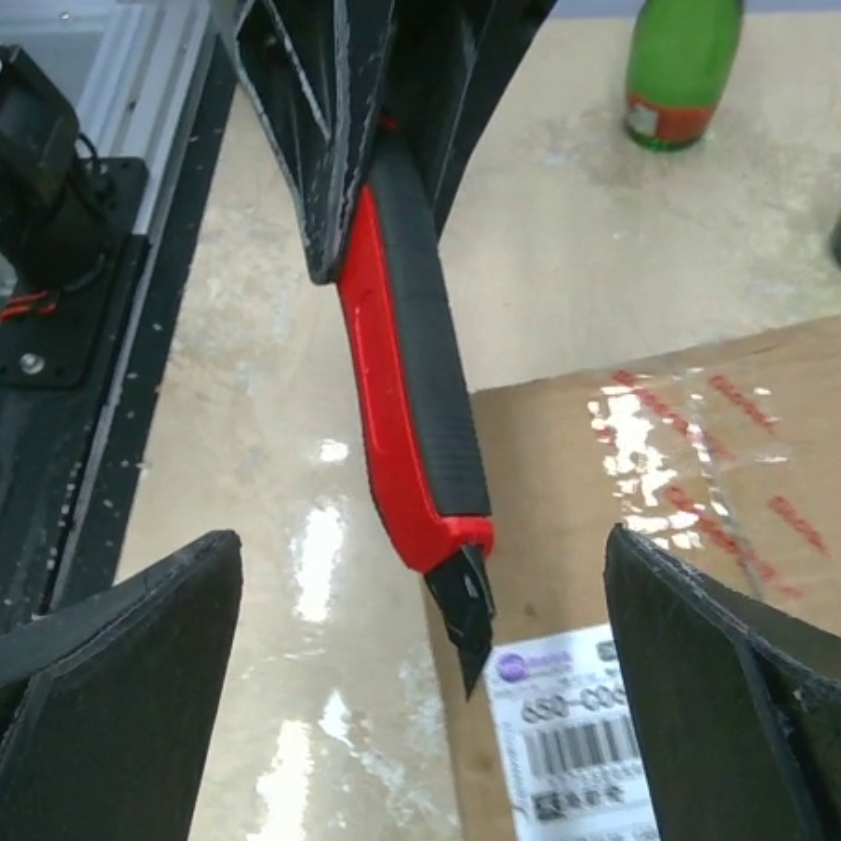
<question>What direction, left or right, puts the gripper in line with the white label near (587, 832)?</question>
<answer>right</answer>
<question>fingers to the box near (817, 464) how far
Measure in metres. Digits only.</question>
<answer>0.137</answer>
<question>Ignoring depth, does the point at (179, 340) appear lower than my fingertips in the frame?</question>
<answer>no</answer>
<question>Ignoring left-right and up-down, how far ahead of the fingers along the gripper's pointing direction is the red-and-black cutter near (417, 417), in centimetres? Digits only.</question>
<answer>2.7</answer>
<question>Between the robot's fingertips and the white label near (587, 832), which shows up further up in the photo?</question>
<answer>the robot's fingertips</answer>
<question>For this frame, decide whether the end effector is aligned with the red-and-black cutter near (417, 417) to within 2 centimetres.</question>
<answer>yes</answer>
